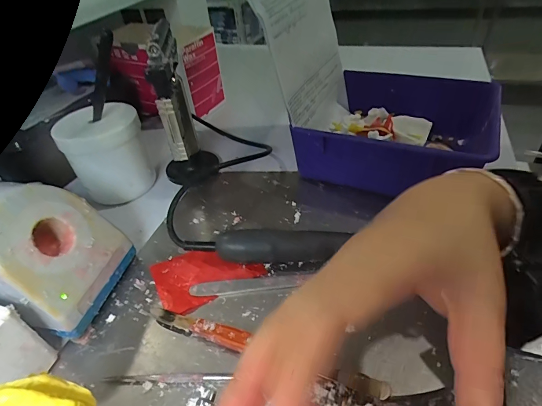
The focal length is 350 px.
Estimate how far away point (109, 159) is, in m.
0.328
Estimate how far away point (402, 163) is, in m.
0.331
